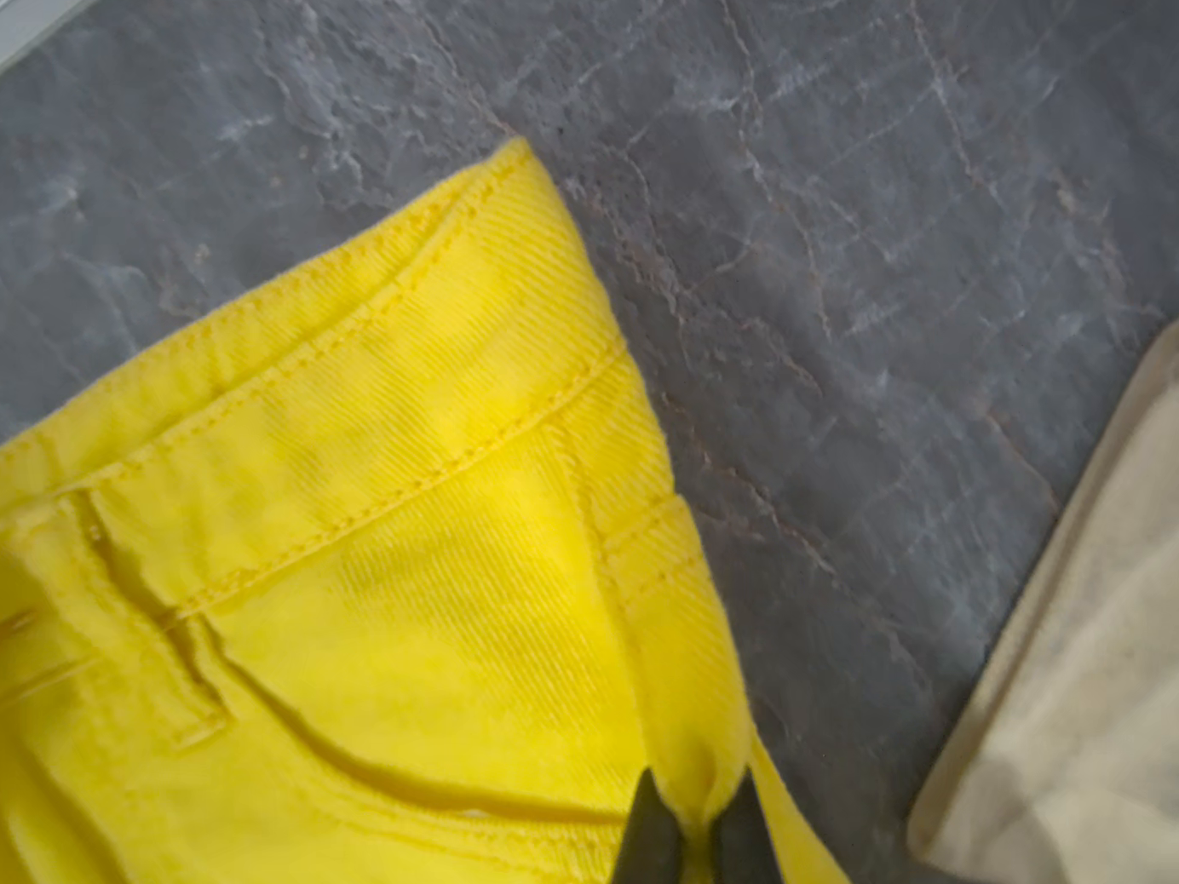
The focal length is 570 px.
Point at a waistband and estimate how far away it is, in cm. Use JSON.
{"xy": [349, 385], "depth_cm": 11.8}
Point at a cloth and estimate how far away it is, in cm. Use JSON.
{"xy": [292, 644], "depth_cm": 12.2}
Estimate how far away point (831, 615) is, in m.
0.137
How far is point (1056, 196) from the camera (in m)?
0.123
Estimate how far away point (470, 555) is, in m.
0.119
